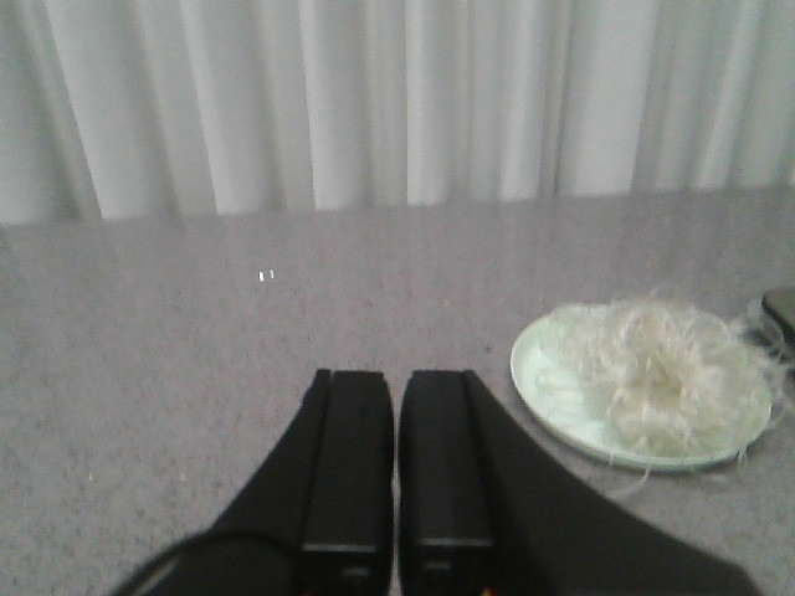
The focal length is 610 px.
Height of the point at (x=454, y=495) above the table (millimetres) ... 261
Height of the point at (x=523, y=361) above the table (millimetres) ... 15
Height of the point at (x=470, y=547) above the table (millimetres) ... 262
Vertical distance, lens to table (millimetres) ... 328
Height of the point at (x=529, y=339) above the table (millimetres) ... 18
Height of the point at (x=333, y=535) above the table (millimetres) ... 266
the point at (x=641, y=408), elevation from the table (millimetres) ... 41
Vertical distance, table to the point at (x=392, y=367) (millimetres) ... 0
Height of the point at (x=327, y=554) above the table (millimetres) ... 266
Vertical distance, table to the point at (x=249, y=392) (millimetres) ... 0
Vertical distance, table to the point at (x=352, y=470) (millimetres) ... 263
